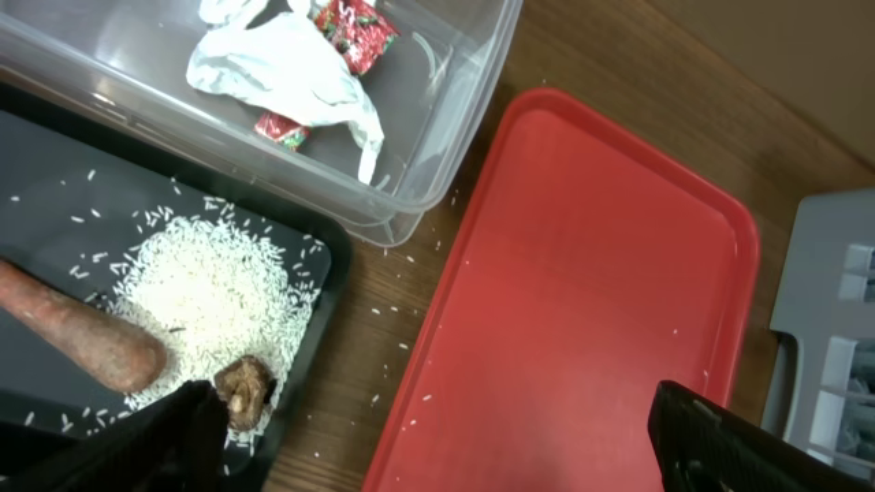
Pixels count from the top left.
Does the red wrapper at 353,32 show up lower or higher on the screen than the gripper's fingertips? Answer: higher
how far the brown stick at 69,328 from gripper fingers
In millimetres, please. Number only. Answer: 255
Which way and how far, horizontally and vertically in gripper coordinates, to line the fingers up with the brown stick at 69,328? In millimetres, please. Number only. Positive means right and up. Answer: [-206, -77]
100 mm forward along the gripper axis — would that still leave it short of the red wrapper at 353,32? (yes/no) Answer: yes
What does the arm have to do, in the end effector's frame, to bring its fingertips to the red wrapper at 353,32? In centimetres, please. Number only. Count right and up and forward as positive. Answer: [-5.9, 7.1, 27.4]
